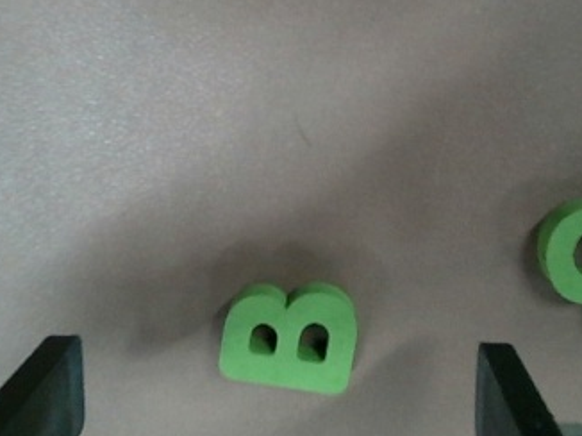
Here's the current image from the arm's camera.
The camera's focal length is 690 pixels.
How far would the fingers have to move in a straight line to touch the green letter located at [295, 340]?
About 1.0 centimetres straight-line.

